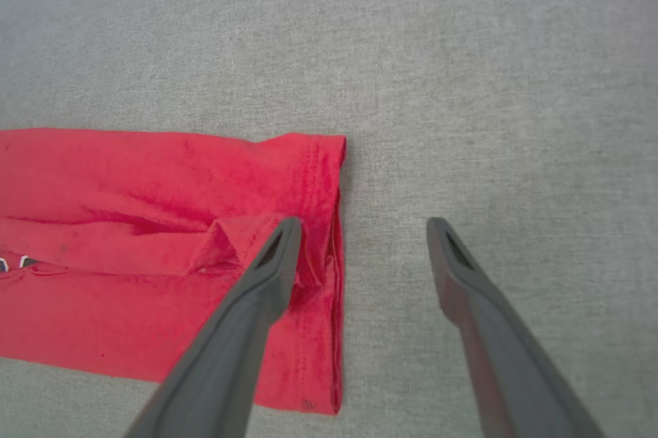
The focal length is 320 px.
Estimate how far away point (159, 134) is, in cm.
18.8
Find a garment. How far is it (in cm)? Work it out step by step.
Position in the image: (139, 213)
Edge pixels: (140, 378), (145, 133)
Size in the image = sqrt((145 - 140)^2 + (378 - 133)^2) = 245 px
Actual size ≈ 14.1 cm
Distance = focal length * actual size / size in the image = 320 * 14.1 / 245 = 18.4 cm
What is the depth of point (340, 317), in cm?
15.3
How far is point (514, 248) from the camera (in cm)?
14.2
